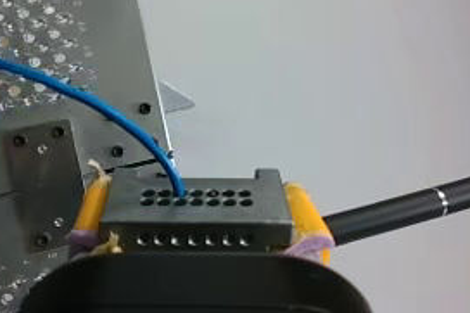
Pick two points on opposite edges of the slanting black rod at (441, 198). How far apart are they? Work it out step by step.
True span ≈ 2.8 cm
Edges: (438, 185), (446, 213)
Span in pixels = sqrt((446 - 438)^2 + (213 - 185)^2) = 29 px
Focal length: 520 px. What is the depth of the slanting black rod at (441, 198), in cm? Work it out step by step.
Depth = focal length * true span / span in pixels = 520 * 2.8 / 29 = 50.2 cm
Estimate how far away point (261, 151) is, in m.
1.07
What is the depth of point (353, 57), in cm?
114.0
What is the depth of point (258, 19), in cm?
109.2
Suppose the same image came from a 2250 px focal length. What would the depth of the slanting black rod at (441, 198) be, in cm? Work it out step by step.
Depth = focal length * true span / span in pixels = 2250 * 2.8 / 29 = 217.2 cm
